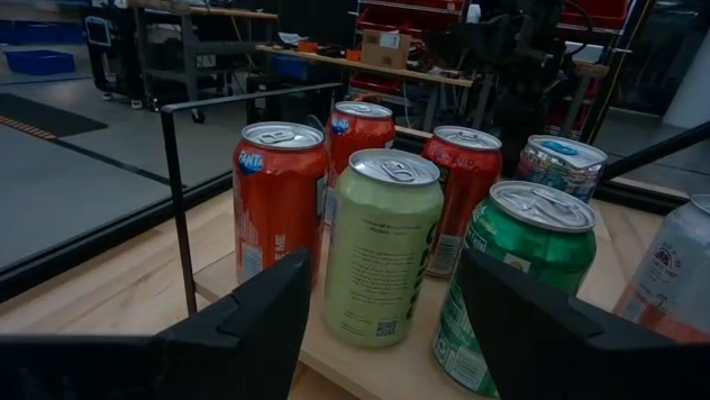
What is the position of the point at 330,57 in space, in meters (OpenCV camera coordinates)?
(-0.174, -1.023, 2.621)

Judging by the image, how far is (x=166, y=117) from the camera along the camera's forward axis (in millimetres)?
233

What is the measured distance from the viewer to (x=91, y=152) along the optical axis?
8.047 ft

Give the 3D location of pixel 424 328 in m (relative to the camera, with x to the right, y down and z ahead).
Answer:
(0.051, 0.094, 0.265)

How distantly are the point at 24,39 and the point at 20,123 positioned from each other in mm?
1822

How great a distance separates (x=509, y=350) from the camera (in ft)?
0.259

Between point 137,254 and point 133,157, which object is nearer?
point 137,254

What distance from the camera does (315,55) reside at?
104.49 inches

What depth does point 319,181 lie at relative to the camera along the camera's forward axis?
0.804 ft

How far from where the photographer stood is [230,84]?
375.8cm

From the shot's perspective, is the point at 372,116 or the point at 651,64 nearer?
the point at 372,116

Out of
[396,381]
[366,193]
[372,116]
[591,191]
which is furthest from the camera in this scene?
[372,116]

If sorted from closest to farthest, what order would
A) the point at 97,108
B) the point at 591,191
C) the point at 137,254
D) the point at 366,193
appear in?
the point at 366,193
the point at 591,191
the point at 137,254
the point at 97,108

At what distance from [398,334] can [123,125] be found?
11.297 ft

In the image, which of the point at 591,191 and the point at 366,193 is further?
the point at 591,191

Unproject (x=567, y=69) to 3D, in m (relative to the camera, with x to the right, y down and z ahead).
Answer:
(0.444, -0.273, 0.753)

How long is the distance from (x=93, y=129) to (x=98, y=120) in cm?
24.4

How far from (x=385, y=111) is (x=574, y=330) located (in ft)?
1.015

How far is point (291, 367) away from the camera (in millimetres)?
84

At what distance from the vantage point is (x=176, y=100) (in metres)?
3.541

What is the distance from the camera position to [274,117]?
304.0cm

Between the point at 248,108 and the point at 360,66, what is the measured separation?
1088 millimetres

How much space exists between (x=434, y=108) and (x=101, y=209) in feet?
7.825
